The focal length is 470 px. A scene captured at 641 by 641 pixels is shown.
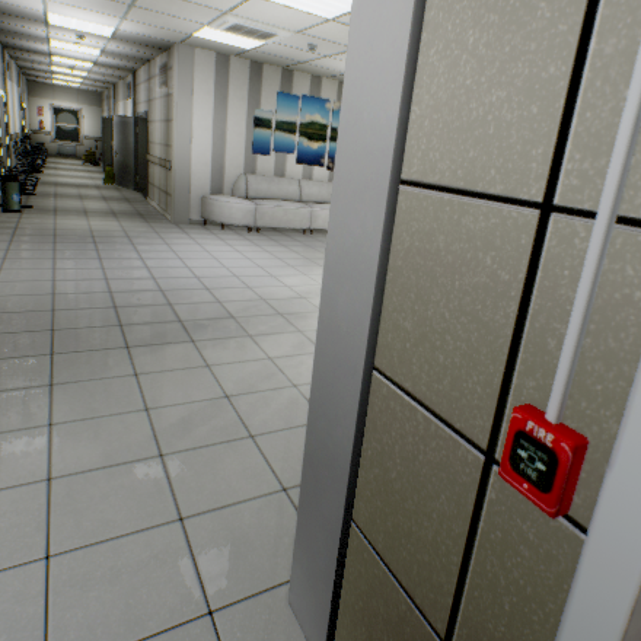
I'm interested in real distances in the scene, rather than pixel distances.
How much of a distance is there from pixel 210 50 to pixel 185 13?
96.1 inches

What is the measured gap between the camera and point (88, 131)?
929 inches

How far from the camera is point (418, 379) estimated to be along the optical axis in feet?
3.65

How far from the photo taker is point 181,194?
30.7 ft

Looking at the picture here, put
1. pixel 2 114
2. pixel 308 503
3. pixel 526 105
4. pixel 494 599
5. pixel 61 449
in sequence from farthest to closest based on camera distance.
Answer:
pixel 2 114
pixel 61 449
pixel 308 503
pixel 494 599
pixel 526 105

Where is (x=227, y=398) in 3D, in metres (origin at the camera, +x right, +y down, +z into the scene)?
(-0.61, 0.52, 3.27)

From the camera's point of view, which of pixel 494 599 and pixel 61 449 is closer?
pixel 494 599

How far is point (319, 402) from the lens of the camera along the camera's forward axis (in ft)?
5.01

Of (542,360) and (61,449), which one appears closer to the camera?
(542,360)

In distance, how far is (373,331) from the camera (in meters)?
1.24

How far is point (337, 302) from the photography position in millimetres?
1379

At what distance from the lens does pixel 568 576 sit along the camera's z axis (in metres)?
0.79

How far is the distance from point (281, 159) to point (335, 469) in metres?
9.45

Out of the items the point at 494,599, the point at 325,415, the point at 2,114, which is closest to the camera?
the point at 494,599

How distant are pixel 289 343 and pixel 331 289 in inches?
114

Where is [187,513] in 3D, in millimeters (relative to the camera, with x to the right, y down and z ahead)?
(-597, 876, 2270)

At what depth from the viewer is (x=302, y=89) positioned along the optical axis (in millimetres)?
9655

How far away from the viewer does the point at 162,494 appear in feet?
7.79

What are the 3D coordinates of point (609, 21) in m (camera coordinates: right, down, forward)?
(0.44, -0.45, 0.64)

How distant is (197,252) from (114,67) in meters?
9.11

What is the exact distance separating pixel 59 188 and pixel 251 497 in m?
12.8

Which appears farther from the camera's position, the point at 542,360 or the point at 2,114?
the point at 2,114

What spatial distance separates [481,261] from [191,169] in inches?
366
